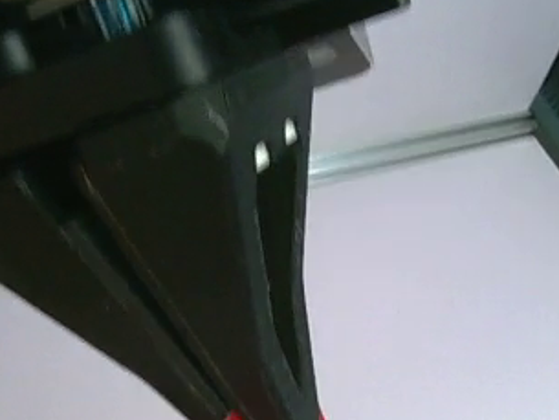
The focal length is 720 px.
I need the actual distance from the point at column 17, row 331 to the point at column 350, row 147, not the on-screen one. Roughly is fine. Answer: 16 inches
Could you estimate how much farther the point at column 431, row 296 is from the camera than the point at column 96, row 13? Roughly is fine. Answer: 24 inches
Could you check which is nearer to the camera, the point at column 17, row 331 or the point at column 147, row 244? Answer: the point at column 147, row 244
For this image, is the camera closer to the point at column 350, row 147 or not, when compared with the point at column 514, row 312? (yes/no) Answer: no
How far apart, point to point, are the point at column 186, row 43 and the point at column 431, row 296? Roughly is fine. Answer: 26 inches
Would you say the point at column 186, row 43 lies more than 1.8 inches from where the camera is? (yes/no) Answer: yes
